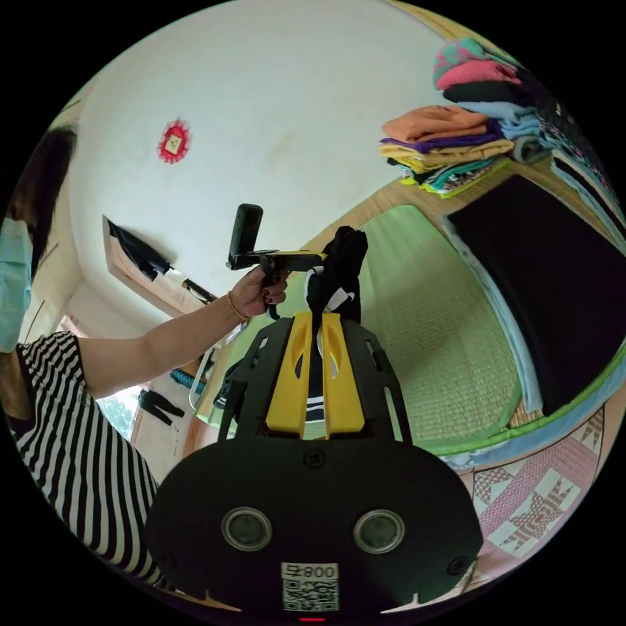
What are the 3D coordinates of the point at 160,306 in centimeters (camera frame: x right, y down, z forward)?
(-211.7, -16.8, 195.2)

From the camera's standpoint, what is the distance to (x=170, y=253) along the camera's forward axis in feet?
4.157

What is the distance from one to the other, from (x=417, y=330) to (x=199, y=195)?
135.6 centimetres

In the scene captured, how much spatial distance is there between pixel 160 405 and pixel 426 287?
3.530 m

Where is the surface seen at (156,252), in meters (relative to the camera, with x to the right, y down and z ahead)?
(-1.463, -0.607, 1.228)

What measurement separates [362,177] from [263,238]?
2.372 feet

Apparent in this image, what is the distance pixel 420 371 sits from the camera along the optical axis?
291mm

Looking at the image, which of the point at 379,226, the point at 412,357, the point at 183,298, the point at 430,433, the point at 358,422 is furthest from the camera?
the point at 183,298

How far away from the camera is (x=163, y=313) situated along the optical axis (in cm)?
209.2

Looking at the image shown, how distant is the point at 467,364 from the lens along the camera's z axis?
0.234m

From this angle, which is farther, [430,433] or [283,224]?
[283,224]

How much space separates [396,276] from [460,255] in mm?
172

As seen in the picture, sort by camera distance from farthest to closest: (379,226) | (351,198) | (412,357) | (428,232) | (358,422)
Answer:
(351,198) > (379,226) > (428,232) > (412,357) > (358,422)

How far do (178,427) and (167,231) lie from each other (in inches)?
114.89

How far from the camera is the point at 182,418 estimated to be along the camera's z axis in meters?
2.310

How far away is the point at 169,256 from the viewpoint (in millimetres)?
1296

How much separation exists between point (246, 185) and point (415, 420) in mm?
1235

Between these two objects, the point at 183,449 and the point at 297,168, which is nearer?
the point at 297,168

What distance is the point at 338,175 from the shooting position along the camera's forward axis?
77.9cm

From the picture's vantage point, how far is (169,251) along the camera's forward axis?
1.244 metres

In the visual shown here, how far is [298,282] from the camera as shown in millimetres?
724

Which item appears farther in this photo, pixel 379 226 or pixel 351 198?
pixel 351 198

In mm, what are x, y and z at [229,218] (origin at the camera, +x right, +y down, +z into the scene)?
(-563, -652, 1014)
